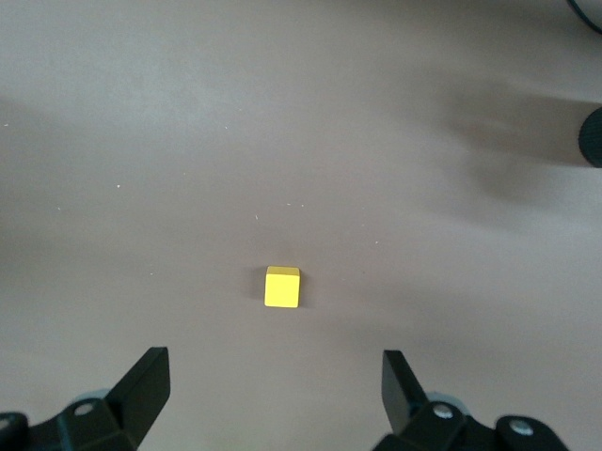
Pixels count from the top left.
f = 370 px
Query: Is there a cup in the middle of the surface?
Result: No, there isn't.
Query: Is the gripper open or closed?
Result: The gripper is open, with its two jaws spread apart.
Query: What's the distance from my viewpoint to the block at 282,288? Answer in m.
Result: 0.542
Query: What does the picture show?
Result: A small yellow block sits on a plain grey surface beyond two black gripper jaws, with part of a dark rounded object at the right edge.
